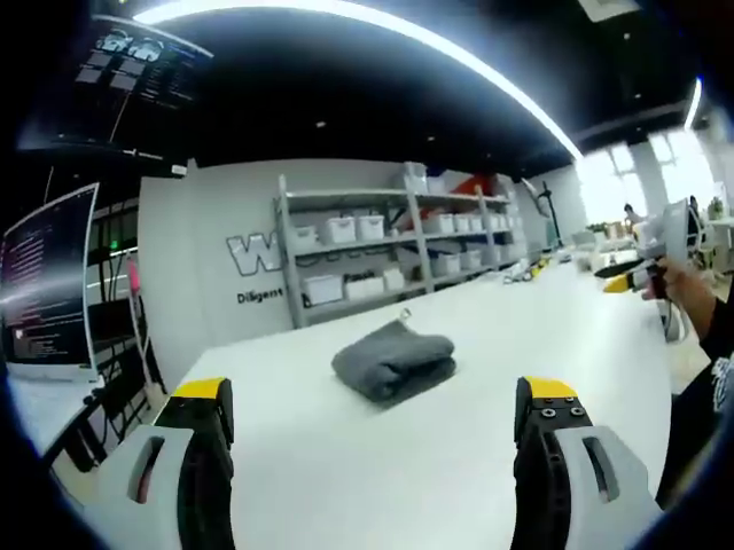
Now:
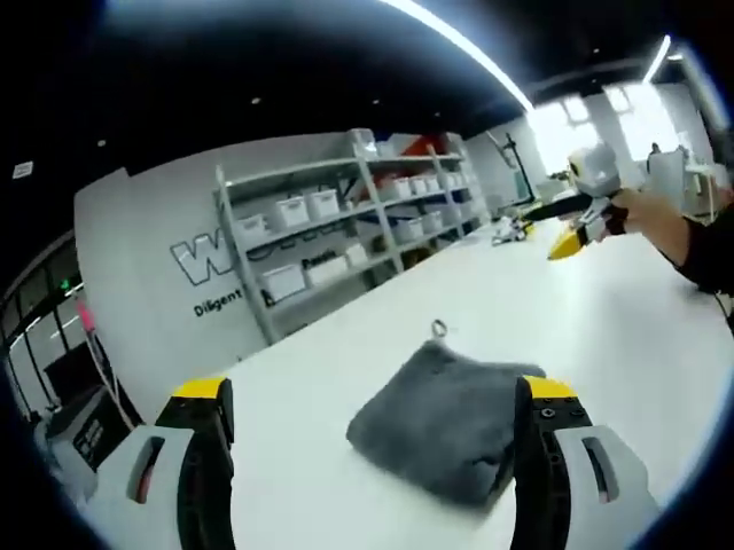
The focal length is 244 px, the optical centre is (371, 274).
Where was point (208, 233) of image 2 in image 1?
[262, 233]
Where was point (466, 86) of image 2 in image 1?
[516, 130]
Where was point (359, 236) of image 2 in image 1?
[399, 262]
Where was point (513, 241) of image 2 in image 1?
[520, 281]
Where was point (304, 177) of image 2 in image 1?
[357, 200]
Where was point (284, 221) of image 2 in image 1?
[333, 237]
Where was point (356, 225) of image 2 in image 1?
[397, 251]
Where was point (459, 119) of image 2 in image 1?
[509, 163]
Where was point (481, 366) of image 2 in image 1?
[420, 333]
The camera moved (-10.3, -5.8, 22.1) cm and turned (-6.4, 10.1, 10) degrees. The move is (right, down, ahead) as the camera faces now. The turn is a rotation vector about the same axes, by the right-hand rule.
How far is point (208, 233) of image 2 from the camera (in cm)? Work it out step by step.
Match in image 1: (262, 233)
Lens distortion: too large to triangulate
Depth ≈ 202.3 cm
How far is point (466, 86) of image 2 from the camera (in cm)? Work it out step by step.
Match in image 1: (516, 130)
Lens distortion: too large to triangulate
Depth ≈ 282.3 cm
